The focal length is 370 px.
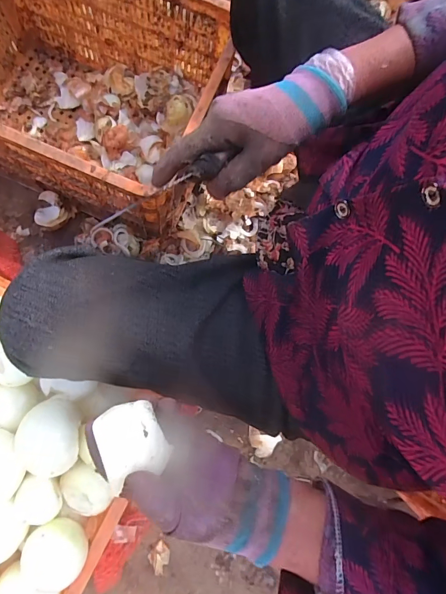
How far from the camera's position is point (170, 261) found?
78.4 centimetres

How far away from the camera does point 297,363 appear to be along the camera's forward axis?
361 mm

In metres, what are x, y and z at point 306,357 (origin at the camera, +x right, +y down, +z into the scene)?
(0.074, 0.053, 0.354)

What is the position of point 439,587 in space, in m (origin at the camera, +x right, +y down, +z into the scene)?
(0.148, 0.201, 0.290)

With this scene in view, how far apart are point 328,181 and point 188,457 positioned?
0.859 ft

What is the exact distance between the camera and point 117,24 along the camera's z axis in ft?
2.097

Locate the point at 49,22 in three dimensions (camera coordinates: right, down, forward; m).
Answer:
(-0.356, -0.562, 0.681)

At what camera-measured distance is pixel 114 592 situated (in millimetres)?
688

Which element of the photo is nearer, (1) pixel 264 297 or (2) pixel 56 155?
(1) pixel 264 297

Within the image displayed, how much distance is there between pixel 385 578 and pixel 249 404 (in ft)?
0.553

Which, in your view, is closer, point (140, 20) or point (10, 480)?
point (10, 480)

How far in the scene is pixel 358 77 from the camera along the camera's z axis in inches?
12.47

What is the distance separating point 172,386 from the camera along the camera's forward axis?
375 millimetres

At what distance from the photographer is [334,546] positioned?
0.291m

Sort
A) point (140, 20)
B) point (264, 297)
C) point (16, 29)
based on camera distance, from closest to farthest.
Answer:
1. point (264, 297)
2. point (140, 20)
3. point (16, 29)

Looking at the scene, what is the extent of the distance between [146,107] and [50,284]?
53.6 cm

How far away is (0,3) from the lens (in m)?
0.636

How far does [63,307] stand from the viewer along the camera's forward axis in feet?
1.062

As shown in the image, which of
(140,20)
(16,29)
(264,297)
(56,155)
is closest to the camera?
(264,297)

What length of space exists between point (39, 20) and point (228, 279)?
718 mm

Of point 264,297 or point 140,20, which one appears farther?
point 140,20

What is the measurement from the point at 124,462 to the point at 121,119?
27.60 inches

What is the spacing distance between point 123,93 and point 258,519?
79.1 centimetres
